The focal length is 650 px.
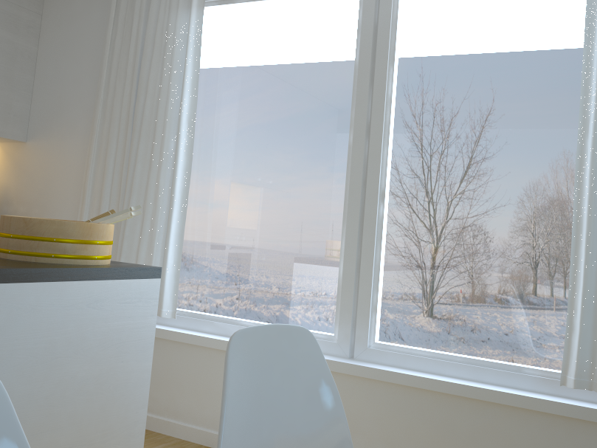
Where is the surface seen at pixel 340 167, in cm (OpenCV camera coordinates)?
(21, -28, 327)

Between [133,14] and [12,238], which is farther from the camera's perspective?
[133,14]

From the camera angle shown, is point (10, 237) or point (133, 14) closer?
point (10, 237)

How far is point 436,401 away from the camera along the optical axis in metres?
2.92

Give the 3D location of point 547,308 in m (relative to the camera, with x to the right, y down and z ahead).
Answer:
(1.04, 0.35, 2.82)

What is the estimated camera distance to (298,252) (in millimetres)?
3351

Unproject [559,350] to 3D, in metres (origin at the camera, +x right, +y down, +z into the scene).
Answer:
(1.08, 0.52, 2.79)

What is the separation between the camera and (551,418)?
271cm

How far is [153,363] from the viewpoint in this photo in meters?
3.60

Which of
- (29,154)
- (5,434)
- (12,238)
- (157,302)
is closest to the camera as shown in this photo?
(5,434)

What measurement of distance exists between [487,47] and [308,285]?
1.42m

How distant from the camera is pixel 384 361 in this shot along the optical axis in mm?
3090

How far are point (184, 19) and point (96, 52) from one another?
0.70m

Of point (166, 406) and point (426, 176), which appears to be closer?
point (426, 176)

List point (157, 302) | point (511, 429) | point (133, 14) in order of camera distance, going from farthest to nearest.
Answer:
1. point (133, 14)
2. point (511, 429)
3. point (157, 302)

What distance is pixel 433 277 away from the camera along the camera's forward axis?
9.97 feet

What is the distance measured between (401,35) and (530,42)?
1.99ft

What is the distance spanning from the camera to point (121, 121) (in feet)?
12.2

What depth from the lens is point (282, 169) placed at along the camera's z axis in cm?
342

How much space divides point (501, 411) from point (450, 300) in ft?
1.63

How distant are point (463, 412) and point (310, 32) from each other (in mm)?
1982

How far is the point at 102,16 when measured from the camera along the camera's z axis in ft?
12.9

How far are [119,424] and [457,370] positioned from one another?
1.48m
